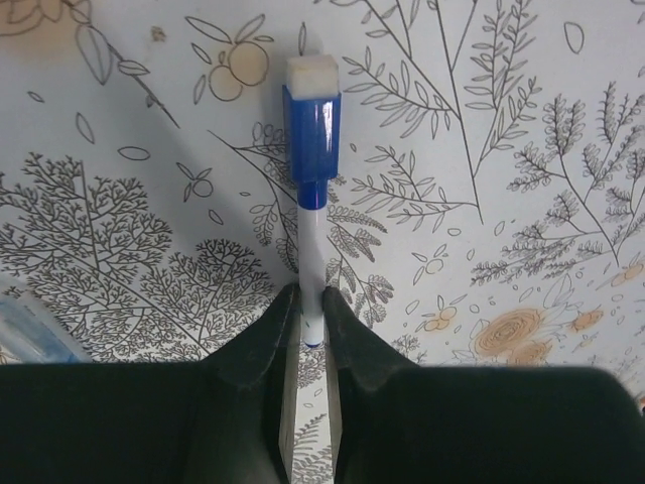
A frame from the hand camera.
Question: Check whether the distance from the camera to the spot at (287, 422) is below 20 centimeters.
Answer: Yep.

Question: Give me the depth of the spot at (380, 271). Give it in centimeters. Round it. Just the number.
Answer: 15

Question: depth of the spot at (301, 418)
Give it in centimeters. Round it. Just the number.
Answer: 22

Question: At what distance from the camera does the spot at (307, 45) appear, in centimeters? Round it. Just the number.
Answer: 10

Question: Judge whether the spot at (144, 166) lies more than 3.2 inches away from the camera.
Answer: Yep.

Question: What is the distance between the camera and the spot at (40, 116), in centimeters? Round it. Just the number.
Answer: 9

